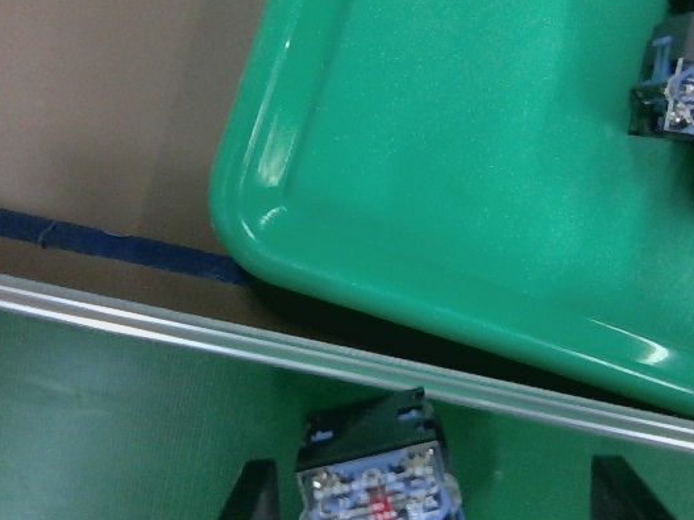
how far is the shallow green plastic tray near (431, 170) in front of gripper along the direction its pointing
Approximately 7.2 centimetres

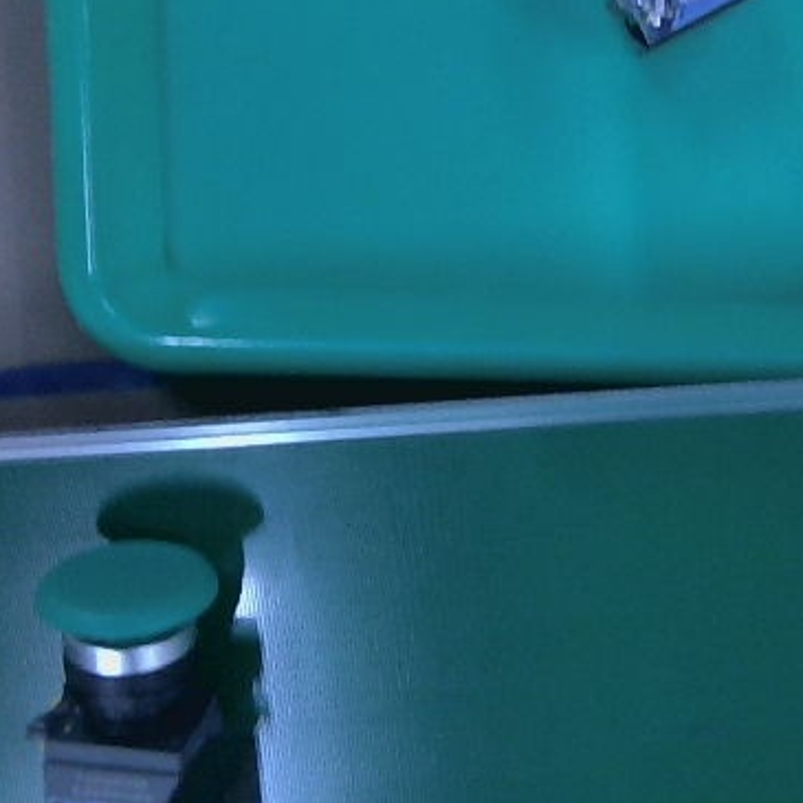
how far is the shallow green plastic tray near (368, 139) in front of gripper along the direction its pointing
Approximately 13.7 centimetres

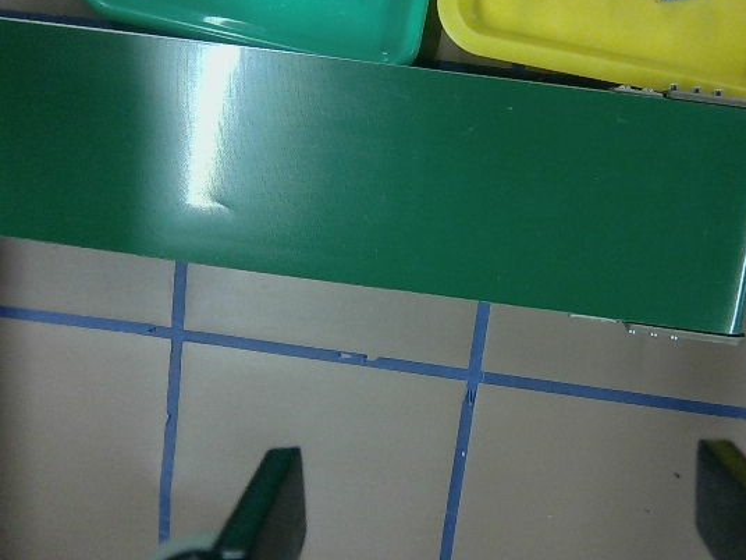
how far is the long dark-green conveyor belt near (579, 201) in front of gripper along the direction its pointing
Approximately 27.1 centimetres

